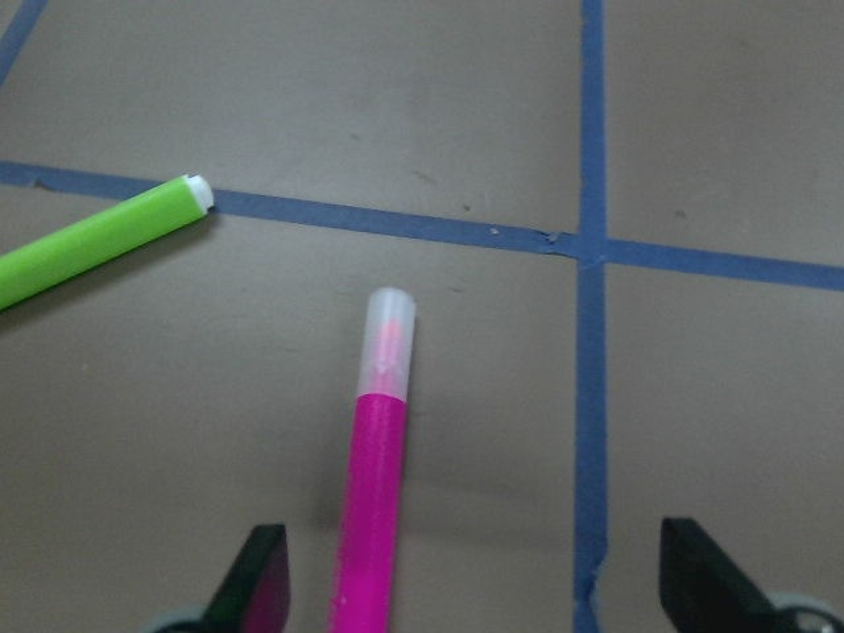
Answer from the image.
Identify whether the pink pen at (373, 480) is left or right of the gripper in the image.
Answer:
Left.
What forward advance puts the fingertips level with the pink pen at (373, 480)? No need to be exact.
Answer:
15 mm.
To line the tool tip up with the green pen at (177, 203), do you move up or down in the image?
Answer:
Up.
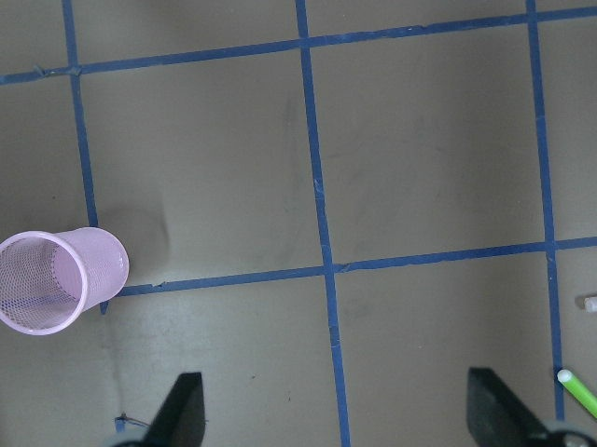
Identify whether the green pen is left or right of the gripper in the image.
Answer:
Right.
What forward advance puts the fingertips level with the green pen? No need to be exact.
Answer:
285 mm.
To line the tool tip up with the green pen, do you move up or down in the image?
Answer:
Down.
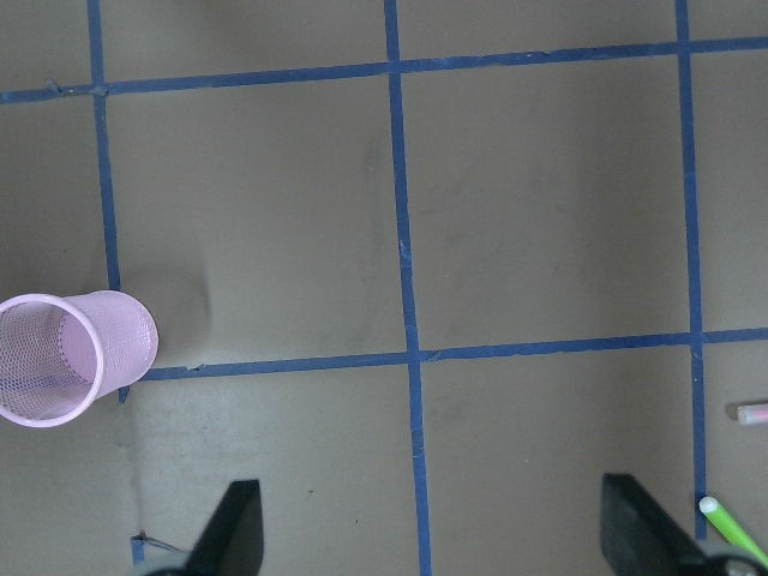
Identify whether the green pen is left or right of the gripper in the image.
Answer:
Right.
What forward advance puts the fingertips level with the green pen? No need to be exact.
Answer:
287 mm.
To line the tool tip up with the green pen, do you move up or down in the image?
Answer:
Down.
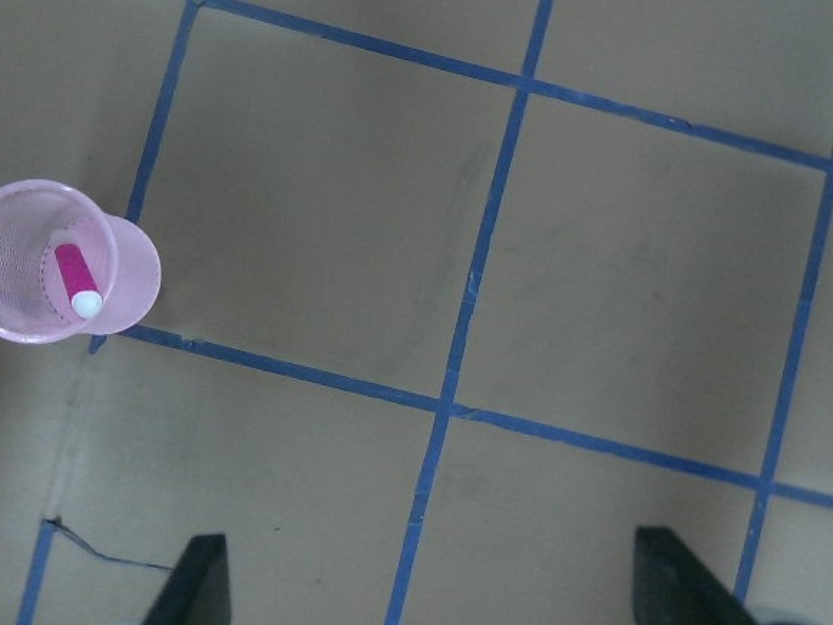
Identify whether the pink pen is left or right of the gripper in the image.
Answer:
Left.
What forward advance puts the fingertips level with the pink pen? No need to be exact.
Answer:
199 mm.
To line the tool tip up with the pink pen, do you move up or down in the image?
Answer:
Up.
